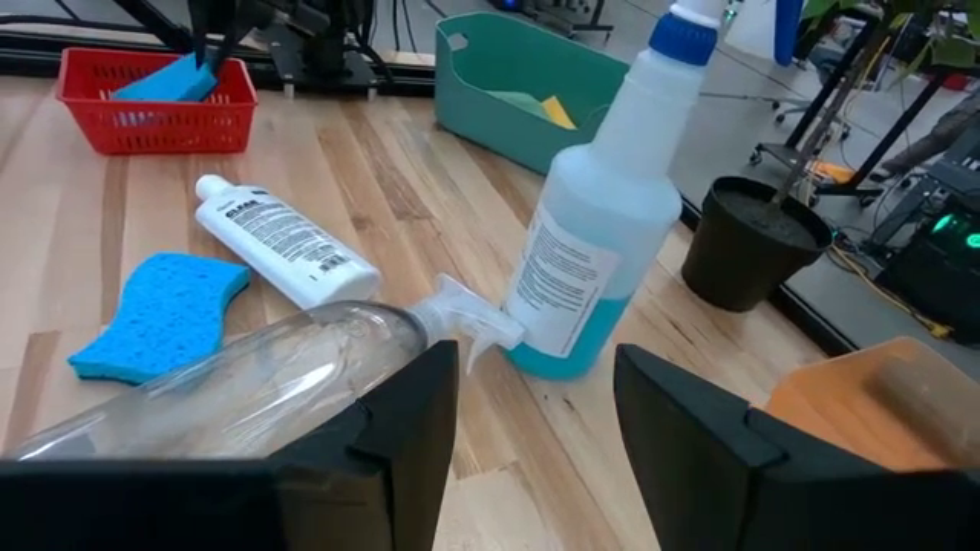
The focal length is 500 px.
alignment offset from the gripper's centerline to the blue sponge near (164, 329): 21.6 cm left, 8.4 cm down
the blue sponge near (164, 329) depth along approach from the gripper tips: 18.4 cm
